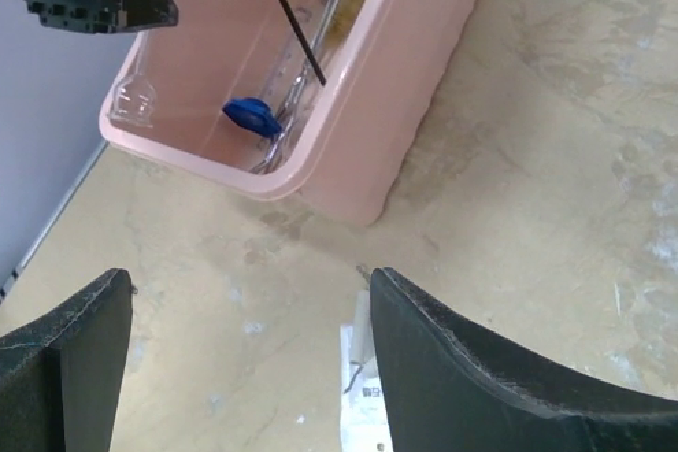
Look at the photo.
Q: The pink bin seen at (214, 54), relative to the gripper: left side or right side?
A: Left.
Q: If the hand keeps moving straight where it points, how far until the fingertips are level with the pink bin (millimetres)?
A: 355 mm.
